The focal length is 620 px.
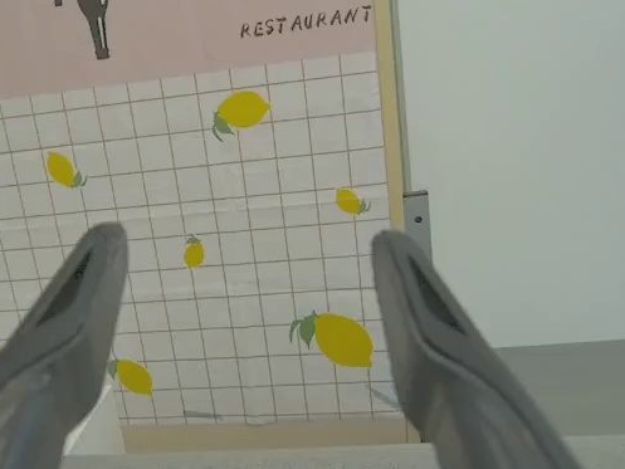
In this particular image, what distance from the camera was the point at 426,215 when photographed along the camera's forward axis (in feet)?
3.445

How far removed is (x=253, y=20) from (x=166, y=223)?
0.319 meters

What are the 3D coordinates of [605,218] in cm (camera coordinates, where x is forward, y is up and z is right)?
(106.2, 2.8, 46.6)

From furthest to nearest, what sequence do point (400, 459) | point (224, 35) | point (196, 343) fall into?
point (196, 343)
point (224, 35)
point (400, 459)

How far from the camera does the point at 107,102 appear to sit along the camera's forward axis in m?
0.854

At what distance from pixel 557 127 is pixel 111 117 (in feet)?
2.266

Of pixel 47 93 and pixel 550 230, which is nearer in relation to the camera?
pixel 47 93

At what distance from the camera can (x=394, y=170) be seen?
2.844 ft

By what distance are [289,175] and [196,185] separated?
136 millimetres

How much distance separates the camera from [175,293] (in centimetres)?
94.0

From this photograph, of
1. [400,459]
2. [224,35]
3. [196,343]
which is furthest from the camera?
[196,343]

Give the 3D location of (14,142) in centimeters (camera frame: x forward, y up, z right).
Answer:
(87.6, 13.7, -44.7)

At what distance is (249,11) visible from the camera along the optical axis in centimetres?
81.2

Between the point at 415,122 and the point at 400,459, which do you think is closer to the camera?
the point at 400,459

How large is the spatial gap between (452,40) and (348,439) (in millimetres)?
638

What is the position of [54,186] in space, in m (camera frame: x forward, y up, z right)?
(0.895, 0.071, -0.389)

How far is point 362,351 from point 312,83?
0.398 meters

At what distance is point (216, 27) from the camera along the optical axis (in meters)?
0.819

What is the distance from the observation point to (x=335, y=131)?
854mm

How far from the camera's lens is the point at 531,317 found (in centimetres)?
112.0

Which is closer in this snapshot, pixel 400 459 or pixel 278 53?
pixel 400 459

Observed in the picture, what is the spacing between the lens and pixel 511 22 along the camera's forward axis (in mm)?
972

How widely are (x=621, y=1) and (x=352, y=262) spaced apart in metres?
0.561
